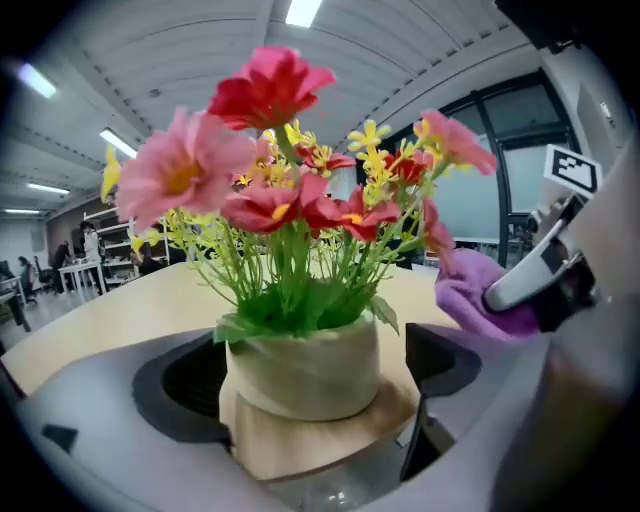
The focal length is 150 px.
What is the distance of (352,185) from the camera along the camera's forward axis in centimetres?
315.3

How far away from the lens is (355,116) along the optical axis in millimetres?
2004
